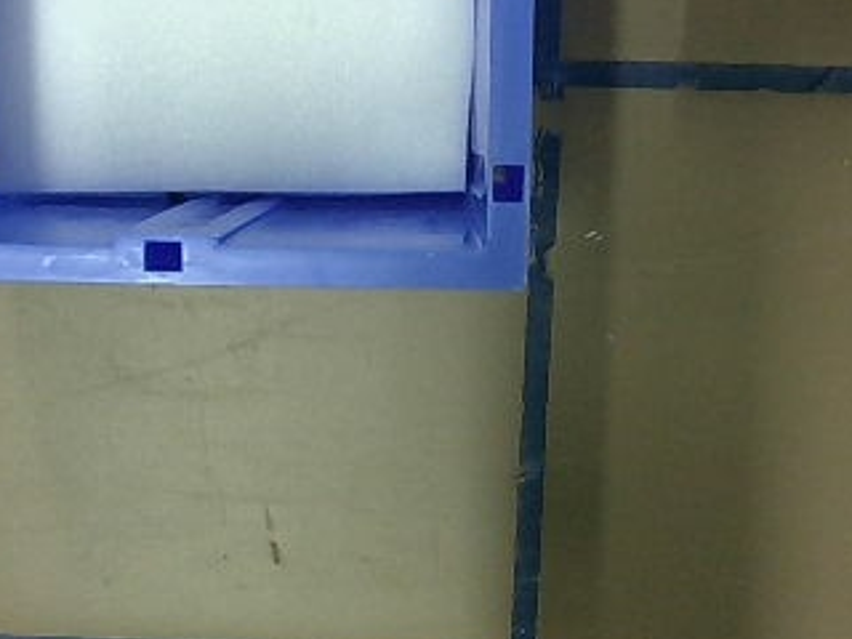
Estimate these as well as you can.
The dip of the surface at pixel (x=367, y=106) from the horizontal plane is 1 deg.
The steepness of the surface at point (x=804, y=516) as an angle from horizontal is 0 deg.
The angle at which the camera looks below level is 81 deg.
